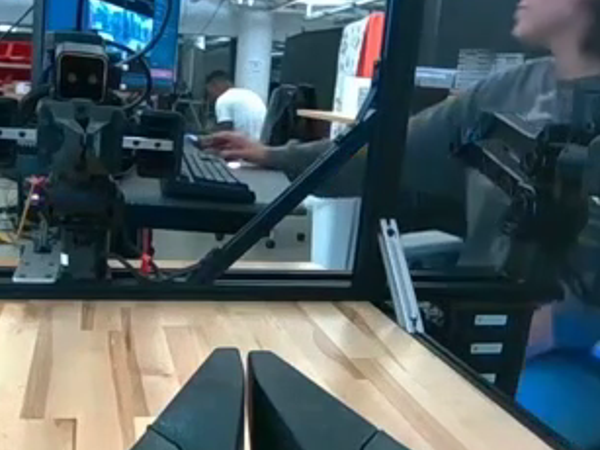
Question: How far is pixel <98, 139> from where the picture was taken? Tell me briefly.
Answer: About 52.9 centimetres.

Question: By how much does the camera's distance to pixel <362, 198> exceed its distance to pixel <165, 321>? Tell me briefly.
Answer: 16.3 centimetres more distance.

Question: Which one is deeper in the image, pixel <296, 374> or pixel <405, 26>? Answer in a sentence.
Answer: The farther one is pixel <405, 26>.

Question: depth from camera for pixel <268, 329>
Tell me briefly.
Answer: 68.7 centimetres, roughly.

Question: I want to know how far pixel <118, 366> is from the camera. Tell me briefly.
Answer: 53.8 centimetres, roughly.

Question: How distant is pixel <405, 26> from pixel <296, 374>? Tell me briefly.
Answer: roughly 74.4 centimetres

